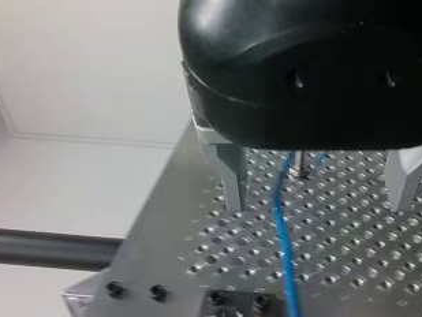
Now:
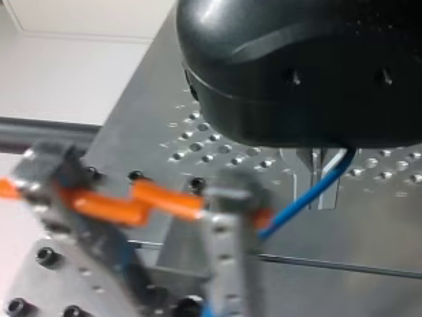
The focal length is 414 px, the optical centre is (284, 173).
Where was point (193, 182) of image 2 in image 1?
[212, 295]
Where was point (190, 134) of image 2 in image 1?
[206, 247]
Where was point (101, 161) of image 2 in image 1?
[124, 275]
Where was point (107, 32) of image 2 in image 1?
[100, 135]
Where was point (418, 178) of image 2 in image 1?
[415, 287]
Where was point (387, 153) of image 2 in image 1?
[385, 264]
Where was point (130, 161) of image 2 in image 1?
[151, 274]
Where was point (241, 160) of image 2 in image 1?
[253, 272]
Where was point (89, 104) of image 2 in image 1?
[77, 204]
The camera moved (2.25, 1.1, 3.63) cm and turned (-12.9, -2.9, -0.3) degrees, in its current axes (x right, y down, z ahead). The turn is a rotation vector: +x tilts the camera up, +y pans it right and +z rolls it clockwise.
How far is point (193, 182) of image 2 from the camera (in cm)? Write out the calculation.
Same point in image 1: (212, 295)
Lens distortion: small
With the camera's turn undone = (212, 295) rotated by (12.9, 2.9, 0.3) degrees = (235, 198)
Disparity in x = 235 - 193 = 42 px
Pixels from centre = 235 - 284 = -49 px
Depth = (focal length * move right - pixels from centre * move ahead) / disparity = (414 * 2.25 - (-49) * 3.63) / 42 = (931.5 - (-177.87)) / 42 = 1109.37 / 42 = 26.4 cm
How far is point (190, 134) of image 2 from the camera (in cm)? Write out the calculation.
Same point in image 1: (206, 247)
Lens distortion: small
With the camera's turn undone = (206, 247) rotated by (12.9, 2.9, 0.3) degrees = (228, 152)
Disparity in x = 228 - 190 = 38 px
Pixels from centre = 228 - 284 = -56 px
Depth = (focal length * move right - pixels from centre * move ahead) / disparity = (414 * 2.25 - (-56) * 3.63) / 38 = (931.5 - (-203.28)) / 38 = 1134.78 / 38 = 29.9 cm
